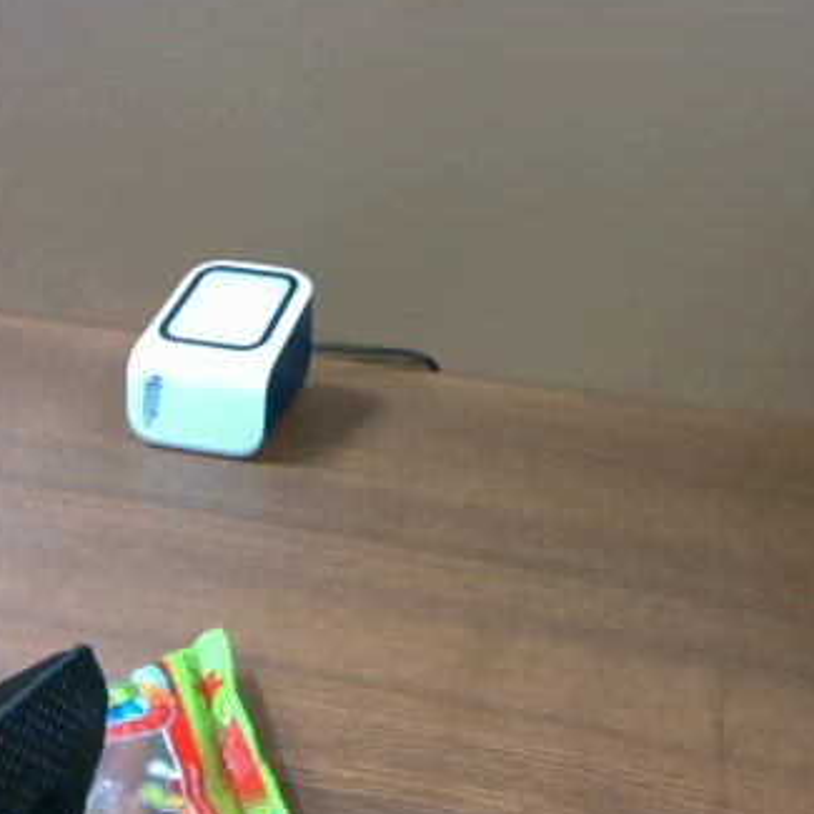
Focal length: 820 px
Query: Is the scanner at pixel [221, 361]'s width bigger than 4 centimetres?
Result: Yes.
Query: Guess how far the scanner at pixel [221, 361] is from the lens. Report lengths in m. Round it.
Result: About 0.49 metres.
